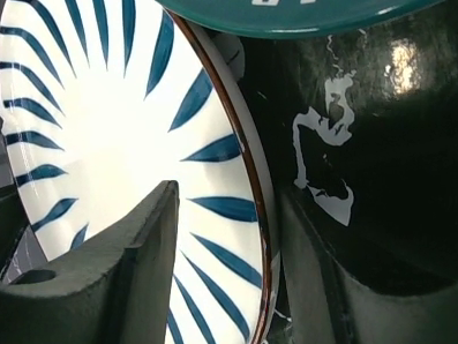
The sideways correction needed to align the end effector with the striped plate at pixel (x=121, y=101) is 4.7 cm to the left.
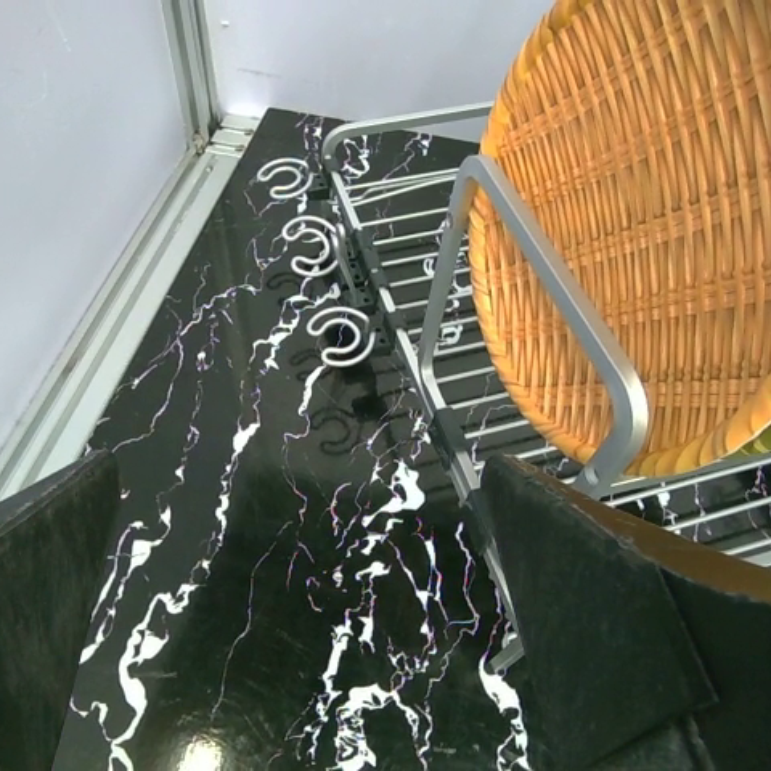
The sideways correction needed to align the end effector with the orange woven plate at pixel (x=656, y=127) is 11.5 cm to the right.
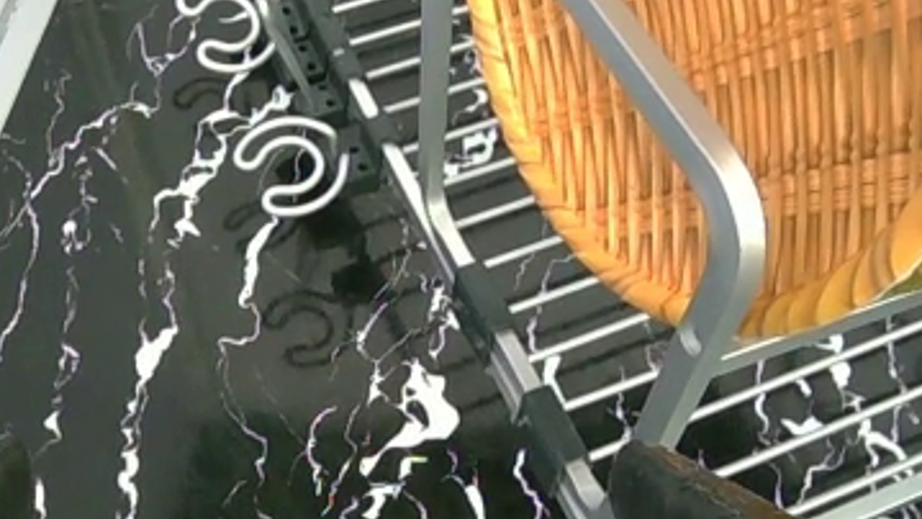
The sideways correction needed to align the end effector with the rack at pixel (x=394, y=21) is 2.7 cm to the right.
